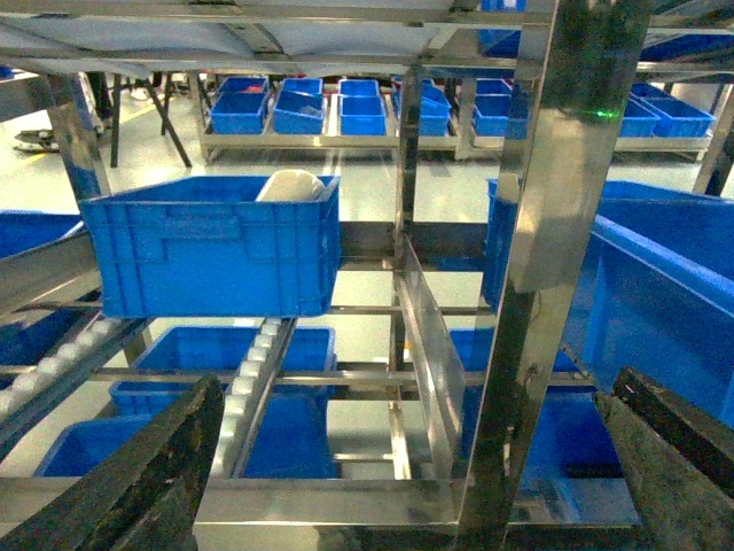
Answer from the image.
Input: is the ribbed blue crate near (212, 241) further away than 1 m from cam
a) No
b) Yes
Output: a)
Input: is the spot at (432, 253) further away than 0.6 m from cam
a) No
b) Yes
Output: b)
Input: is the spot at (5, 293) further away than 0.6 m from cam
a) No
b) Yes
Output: b)
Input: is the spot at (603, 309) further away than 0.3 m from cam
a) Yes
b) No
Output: a)
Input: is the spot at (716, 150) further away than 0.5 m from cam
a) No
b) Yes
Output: b)
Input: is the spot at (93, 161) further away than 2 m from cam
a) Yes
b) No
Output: b)
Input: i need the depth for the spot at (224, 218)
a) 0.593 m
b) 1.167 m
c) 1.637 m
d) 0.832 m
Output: a)
